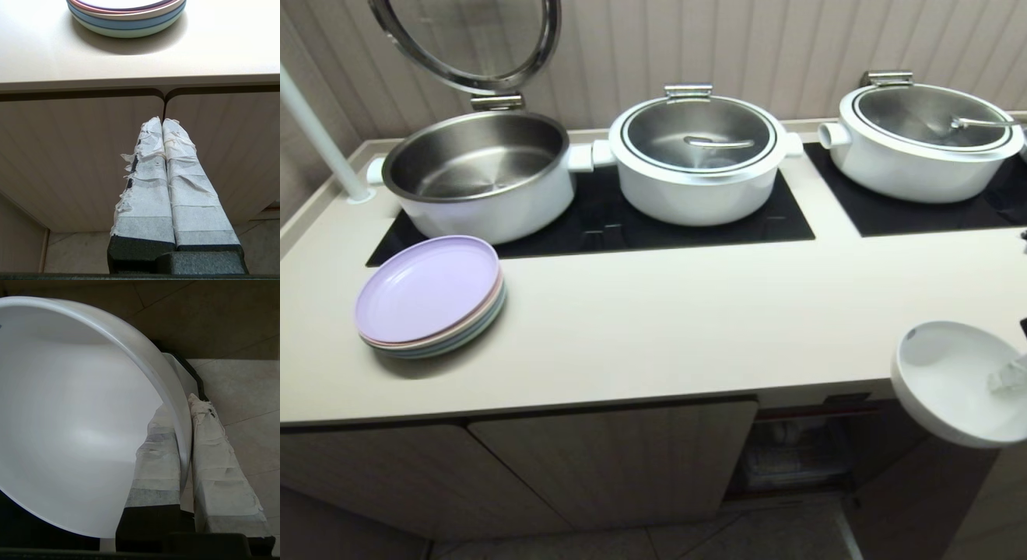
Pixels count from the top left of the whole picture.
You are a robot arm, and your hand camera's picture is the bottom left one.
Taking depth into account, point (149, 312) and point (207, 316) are two hundred fifty-five millimetres apart.
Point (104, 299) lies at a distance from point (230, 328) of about five hundred seventy millimetres.
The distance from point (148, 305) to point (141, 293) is fifty-seven millimetres.
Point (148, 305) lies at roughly one thousand eighty-eight millimetres from the camera.
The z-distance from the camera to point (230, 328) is one thousand twenty millimetres.
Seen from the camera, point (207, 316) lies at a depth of one thousand thirty millimetres.
